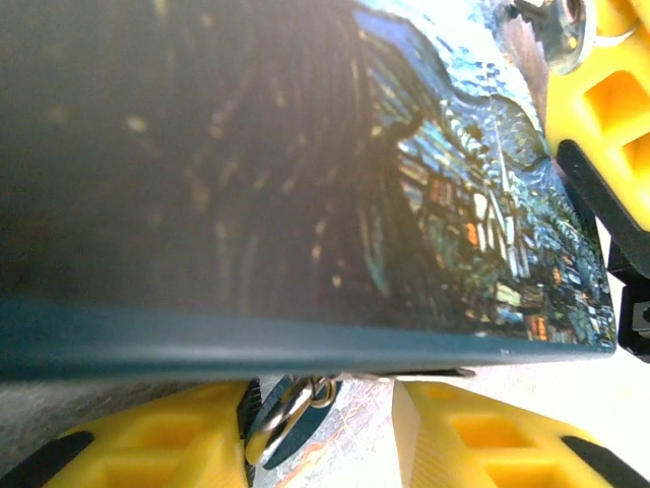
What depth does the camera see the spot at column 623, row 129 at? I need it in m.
Somewhere near 0.075 meters.
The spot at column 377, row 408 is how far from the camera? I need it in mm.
That's 143 millimeters.
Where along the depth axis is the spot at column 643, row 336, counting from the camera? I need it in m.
Looks like 0.116 meters.
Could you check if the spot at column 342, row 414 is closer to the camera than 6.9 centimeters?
no
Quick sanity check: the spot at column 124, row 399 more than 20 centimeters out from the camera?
no
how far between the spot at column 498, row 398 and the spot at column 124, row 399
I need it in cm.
My estimate is 19.8 centimeters.
